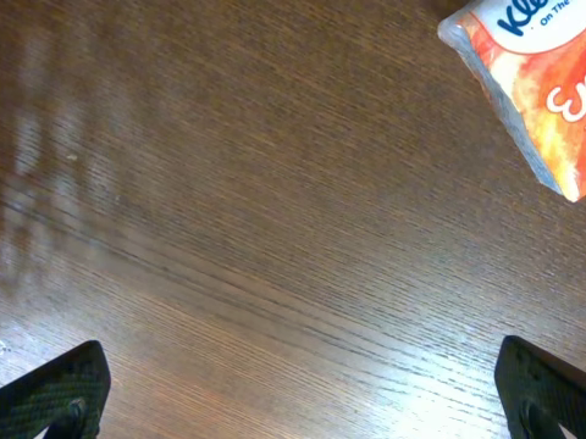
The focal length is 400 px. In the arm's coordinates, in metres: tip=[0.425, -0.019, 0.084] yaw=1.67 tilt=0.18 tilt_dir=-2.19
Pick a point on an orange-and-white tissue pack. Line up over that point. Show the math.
Orange-and-white tissue pack: at (580, 84)
Where the gripper would land: (330, 229)
Gap right in the picture ~ 0.076 m
Gap up in the picture ~ 0.064 m
Picture right, in the arm's axes = (cos(yaw), sin(yaw)) = (cos(1.67), sin(1.67)) = (-0.099, 0.995)
Picture up, in the arm's axes = (-sin(yaw), cos(yaw)) = (-0.995, -0.099)
Move = gap right * picture right + gap up * picture up = 0.076 * (-0.099, 0.995) + 0.064 * (-0.995, -0.099) = (-0.071, 0.069) m
Goal = tip + move = (0.425, -0.019) + (-0.071, 0.069) = (0.354, 0.050) m
Length of the move = sqrt((-0.071)**2 + 0.069**2) = 0.099 m
Already lined up (within 0.02 m)? 0.099 >= 0.02, so no
